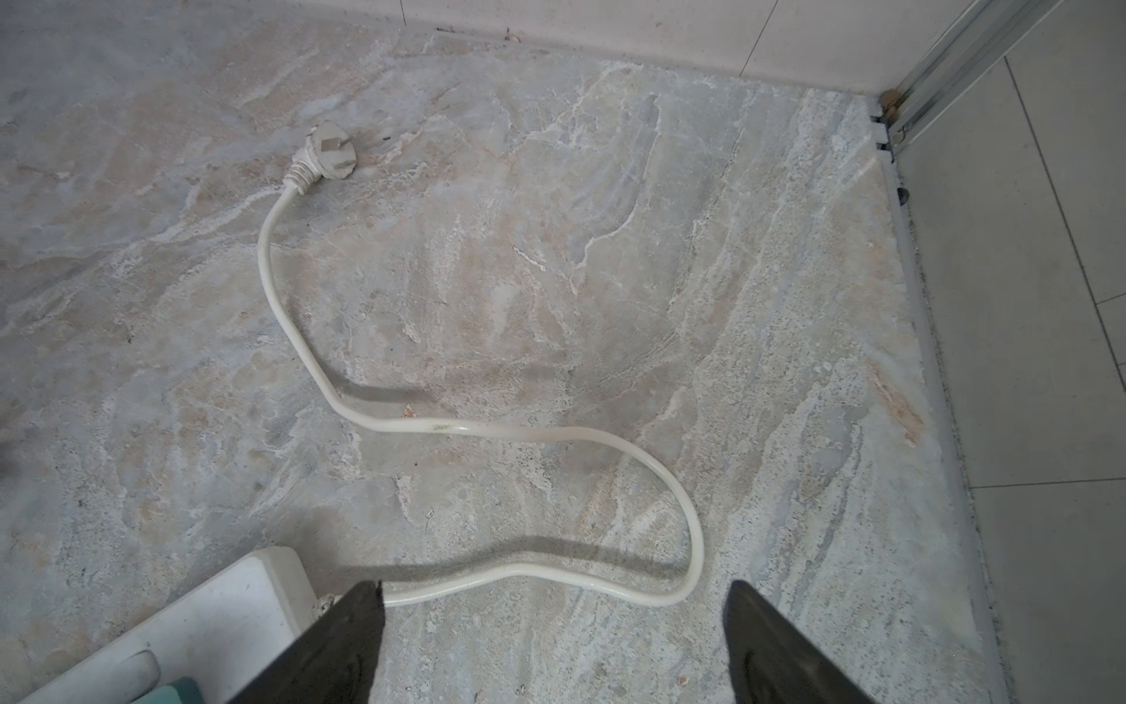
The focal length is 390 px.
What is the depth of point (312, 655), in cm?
7.0
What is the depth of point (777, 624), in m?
0.076
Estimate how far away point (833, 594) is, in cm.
22.8
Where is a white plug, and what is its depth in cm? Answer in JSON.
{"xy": [326, 157], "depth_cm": 28.6}
